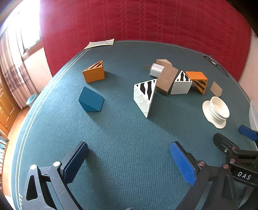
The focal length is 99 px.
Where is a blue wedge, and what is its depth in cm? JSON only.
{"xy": [91, 101], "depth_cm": 13.5}
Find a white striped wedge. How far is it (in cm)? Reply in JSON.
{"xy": [145, 97], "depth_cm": 12.0}
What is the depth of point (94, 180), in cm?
8.5
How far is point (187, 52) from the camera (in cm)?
35.0
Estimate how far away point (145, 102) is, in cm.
12.1
